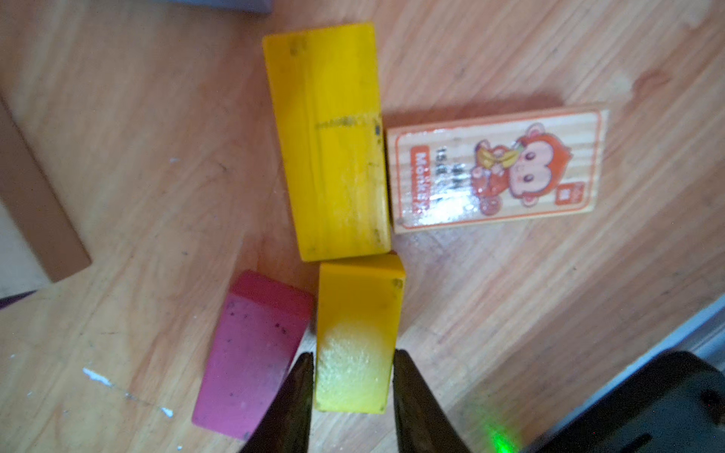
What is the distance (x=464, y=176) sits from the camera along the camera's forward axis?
0.075 meters

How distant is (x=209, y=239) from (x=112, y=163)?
0.039 meters

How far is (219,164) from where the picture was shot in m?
0.088

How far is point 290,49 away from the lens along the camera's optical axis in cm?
6.6

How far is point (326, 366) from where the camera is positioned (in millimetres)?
87

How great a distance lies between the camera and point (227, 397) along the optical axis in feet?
0.319

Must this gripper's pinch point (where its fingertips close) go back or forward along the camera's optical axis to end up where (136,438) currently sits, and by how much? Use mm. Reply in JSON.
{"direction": "forward", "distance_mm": 29}

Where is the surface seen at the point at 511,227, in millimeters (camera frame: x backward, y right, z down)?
(-95, 59, 2)

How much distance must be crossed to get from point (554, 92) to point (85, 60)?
0.150 meters

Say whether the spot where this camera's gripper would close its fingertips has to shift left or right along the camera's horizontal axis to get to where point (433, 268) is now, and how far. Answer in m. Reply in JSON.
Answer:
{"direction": "right", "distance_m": 0.030}

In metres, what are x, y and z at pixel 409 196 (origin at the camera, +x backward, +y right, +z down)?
(-0.076, 0.016, -0.007)

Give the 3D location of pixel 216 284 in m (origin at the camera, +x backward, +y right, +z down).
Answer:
(-0.101, -0.055, 0.023)

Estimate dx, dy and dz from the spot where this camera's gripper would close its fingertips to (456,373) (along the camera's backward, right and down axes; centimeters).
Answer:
(-1.8, 4.5, 1.3)

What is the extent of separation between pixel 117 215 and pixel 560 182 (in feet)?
0.493

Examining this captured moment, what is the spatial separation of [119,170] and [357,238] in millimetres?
86

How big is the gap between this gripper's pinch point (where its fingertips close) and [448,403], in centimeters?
5.7

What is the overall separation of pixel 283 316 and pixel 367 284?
3.2 cm

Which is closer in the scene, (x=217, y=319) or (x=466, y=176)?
(x=466, y=176)

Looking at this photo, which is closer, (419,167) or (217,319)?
(419,167)

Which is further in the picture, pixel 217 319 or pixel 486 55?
pixel 217 319

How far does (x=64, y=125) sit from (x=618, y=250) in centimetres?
20.3

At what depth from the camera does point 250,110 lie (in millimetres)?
83

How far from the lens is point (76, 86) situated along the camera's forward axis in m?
0.081

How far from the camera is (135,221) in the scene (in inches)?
3.68

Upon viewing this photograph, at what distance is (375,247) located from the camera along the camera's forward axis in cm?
8.1
